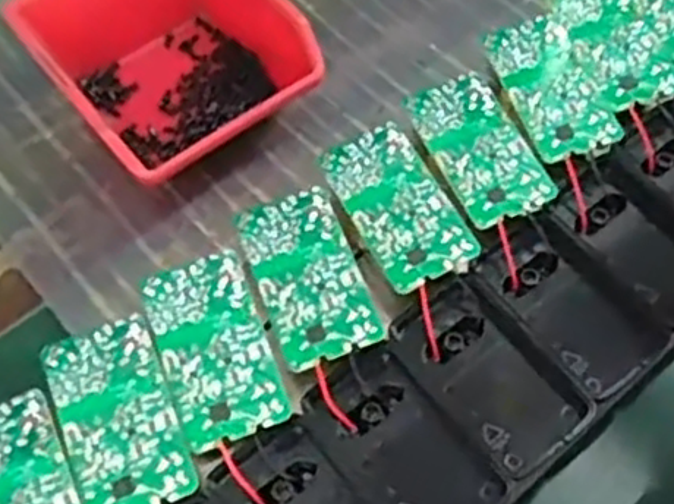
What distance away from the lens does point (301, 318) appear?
369mm

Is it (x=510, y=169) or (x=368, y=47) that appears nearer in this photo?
(x=510, y=169)

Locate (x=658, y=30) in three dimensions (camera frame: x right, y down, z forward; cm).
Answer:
(15.4, -10.6, 42.6)

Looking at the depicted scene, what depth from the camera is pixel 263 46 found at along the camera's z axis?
497 mm

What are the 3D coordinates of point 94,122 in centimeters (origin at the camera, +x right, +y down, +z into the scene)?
(-11.0, -5.9, 43.5)

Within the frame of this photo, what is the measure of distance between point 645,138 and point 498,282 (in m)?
0.098

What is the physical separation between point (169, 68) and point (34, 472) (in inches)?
9.88

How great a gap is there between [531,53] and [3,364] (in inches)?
11.40

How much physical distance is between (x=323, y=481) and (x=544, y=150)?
0.172 metres

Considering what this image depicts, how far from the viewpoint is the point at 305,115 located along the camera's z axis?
503 mm

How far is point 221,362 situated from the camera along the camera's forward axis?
363 mm

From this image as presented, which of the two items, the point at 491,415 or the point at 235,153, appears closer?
the point at 491,415

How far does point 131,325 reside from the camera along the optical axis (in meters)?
0.370

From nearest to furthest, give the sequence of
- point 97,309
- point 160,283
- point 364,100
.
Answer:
point 160,283 → point 97,309 → point 364,100

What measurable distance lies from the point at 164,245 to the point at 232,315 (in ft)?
0.367

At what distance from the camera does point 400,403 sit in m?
0.371

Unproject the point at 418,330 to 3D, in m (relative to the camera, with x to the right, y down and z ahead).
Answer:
(0.034, 0.033, 0.382)

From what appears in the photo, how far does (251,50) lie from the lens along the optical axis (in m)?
0.513

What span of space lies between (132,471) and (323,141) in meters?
0.212

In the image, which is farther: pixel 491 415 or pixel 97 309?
pixel 97 309

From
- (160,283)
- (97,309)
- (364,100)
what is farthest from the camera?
(364,100)

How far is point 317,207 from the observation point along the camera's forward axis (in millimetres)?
392

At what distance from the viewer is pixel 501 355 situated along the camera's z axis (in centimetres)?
37.6
